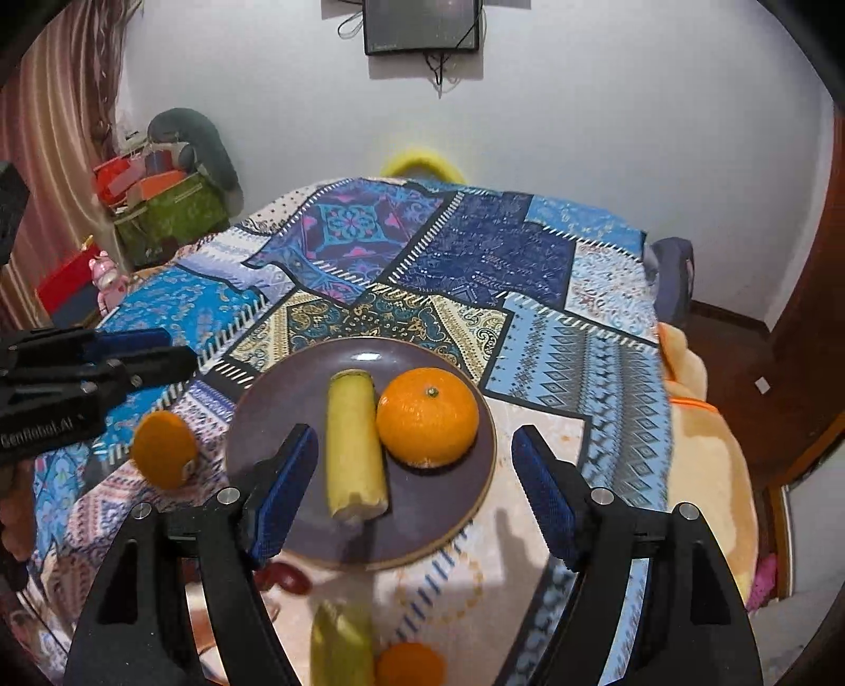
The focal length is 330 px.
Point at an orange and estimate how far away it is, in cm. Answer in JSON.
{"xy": [426, 415], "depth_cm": 18.9}
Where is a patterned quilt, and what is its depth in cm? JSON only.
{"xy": [529, 291], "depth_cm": 34.6}
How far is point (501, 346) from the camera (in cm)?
30.4
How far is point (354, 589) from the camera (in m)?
0.155
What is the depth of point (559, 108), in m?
0.831
